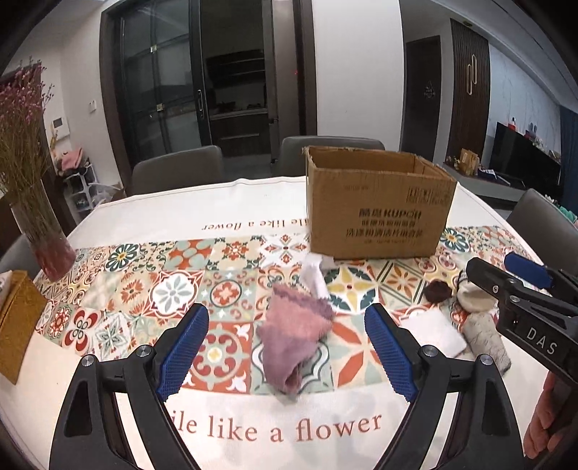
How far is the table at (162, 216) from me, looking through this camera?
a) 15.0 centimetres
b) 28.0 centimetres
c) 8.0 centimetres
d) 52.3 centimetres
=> d
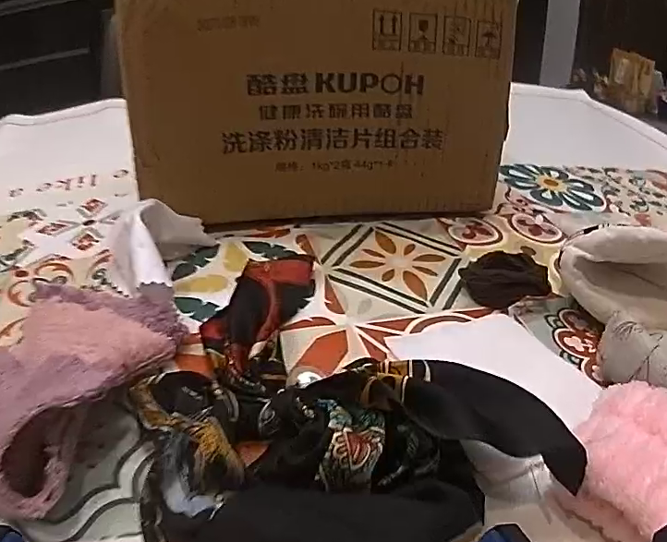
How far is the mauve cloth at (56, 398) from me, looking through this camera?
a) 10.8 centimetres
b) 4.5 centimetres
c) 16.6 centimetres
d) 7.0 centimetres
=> c
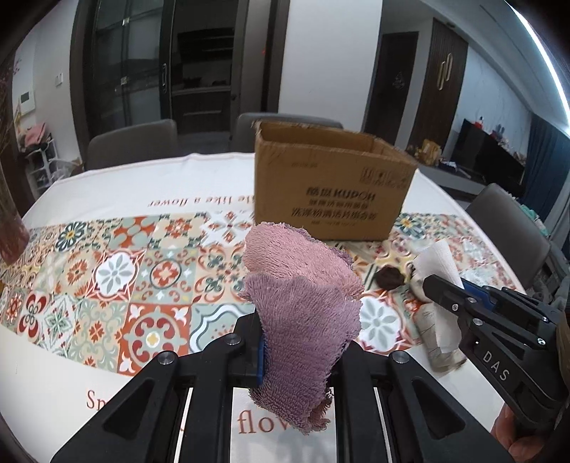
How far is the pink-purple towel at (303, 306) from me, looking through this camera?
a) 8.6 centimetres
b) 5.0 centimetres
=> a
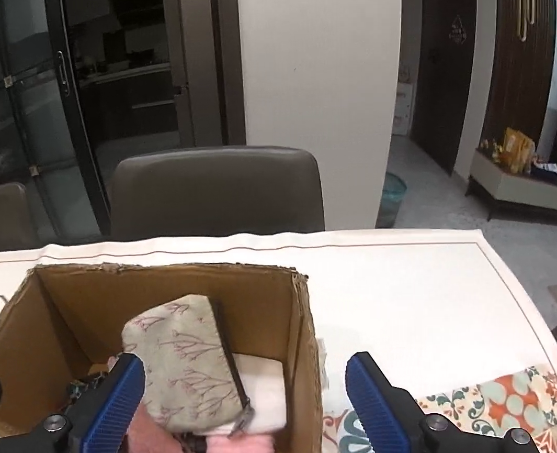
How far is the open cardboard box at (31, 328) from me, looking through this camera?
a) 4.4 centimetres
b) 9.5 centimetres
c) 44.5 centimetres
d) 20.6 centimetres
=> d
